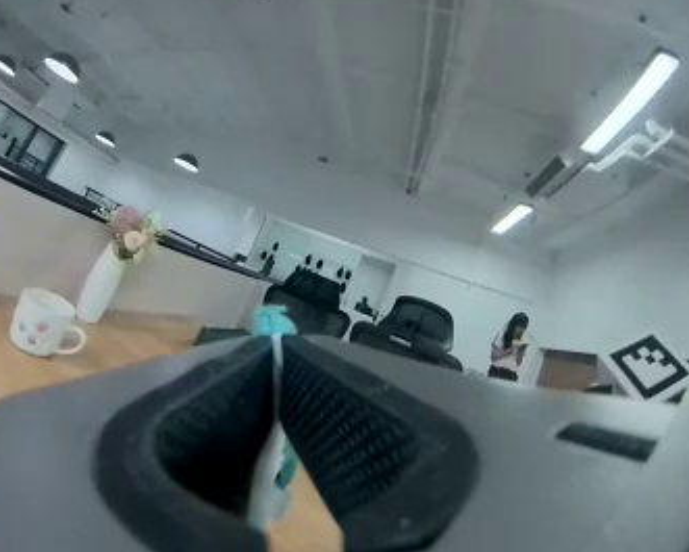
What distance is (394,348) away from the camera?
138.9 centimetres

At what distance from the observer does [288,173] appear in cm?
517.1

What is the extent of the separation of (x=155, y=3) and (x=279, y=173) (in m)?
3.345

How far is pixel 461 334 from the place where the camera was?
16.602 feet

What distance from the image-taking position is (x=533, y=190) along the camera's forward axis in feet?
10.636

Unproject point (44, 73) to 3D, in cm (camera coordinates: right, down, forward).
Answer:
(-512.8, -322.3, 307.8)

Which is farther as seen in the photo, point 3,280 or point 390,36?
point 390,36

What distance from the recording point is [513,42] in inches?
84.97

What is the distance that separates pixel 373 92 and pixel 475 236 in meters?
2.974

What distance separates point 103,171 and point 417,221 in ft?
19.516

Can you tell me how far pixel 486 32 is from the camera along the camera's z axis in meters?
2.153

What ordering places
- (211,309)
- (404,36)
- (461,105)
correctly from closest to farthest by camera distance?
(211,309)
(404,36)
(461,105)

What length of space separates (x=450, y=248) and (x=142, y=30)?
19.084 ft

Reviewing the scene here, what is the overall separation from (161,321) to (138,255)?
0.426 m

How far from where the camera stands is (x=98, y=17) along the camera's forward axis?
2.547 m

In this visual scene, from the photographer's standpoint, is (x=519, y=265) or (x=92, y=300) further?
(x=519, y=265)

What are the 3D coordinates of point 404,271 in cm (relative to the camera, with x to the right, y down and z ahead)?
(95.6, -5.1, 516.0)

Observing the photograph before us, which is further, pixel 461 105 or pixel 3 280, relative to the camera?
pixel 461 105

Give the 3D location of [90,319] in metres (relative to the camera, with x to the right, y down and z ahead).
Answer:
(-0.586, 0.141, 0.616)

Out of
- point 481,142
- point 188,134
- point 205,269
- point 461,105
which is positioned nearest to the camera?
point 205,269

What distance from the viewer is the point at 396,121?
389.3 cm

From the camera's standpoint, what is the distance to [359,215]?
5.196m

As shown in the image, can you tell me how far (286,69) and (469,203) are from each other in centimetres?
370.4
